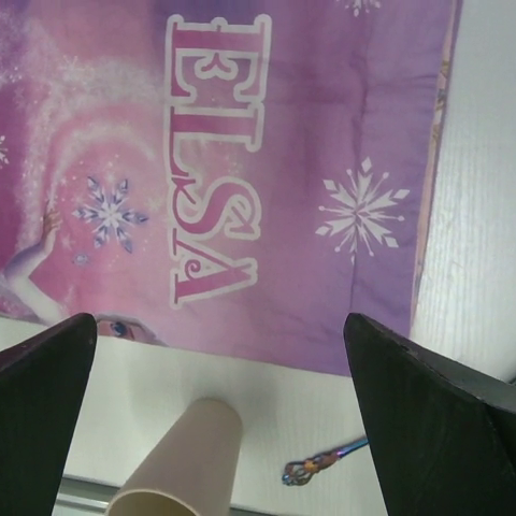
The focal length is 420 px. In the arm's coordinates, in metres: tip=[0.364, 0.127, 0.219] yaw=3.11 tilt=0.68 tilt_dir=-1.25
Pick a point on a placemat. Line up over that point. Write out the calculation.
Placemat: at (294, 215)
Where the gripper would land: (286, 232)
Gap right in the image ≈ 0.006 m
Gap up in the image ≈ 0.013 m
Image right, in the arm's axes = (cos(yaw), sin(yaw)) = (cos(3.11), sin(3.11)) = (-1.000, 0.032)
Image up, in the arm's axes = (-sin(yaw), cos(yaw)) = (-0.032, -1.000)
Move = gap right × image right + gap up × image up = 0.006 × (-1.000, 0.032) + 0.013 × (-0.032, -1.000) = (-0.006, -0.013) m
Goal = tip + move = (0.364, 0.127) + (-0.006, -0.013) = (0.358, 0.114) m
Length of the move = √((-0.006)² + (-0.013)²) = 0.014 m
Lined up before moving (within 0.02 m)? 0.014 < 0.02, so yes
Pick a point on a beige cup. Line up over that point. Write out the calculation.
Beige cup: at (191, 462)
Where the gripper would land: (286, 232)
Gap right in the image ≈ -0.054 m
Gap up in the image ≈ -0.167 m
Image right, in the arm's axes = (cos(yaw), sin(yaw)) = (cos(3.11), sin(3.11)) = (-1.000, 0.032)
Image up, in the arm's axes = (-sin(yaw), cos(yaw)) = (-0.032, -1.000)
Move = gap right × image right + gap up × image up = -0.054 × (-1.000, 0.032) + (-0.167) × (-0.032, -1.000) = (0.059, 0.165) m
Goal = tip + move = (0.364, 0.127) + (0.059, 0.165) = (0.423, 0.292) m
Length of the move = √(0.059² + 0.165²) = 0.175 m
Lined up before moving (within 0.02 m)? 0.175 ≥ 0.02, so no
